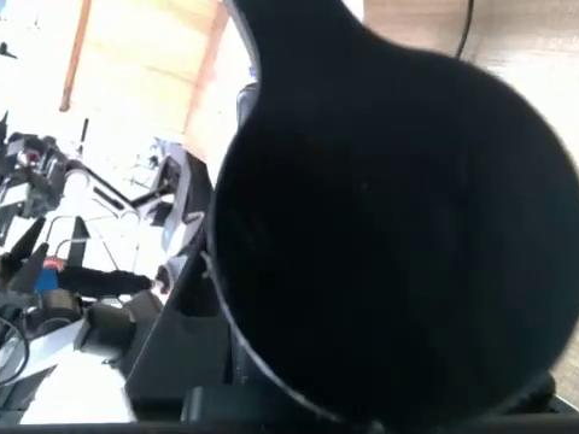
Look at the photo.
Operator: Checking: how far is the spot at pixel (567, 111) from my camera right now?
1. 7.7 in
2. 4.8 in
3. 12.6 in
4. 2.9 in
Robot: 3. 12.6 in
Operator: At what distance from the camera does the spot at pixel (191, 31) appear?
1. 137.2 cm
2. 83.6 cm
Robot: 2. 83.6 cm
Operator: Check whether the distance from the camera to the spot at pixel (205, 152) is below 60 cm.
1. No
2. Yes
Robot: 1. No
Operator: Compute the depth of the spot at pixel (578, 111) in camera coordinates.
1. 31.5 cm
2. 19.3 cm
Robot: 1. 31.5 cm
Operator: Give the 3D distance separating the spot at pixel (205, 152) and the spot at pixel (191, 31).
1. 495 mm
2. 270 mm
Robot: 2. 270 mm
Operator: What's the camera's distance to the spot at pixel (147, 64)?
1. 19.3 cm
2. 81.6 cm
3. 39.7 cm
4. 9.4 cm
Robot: 2. 81.6 cm
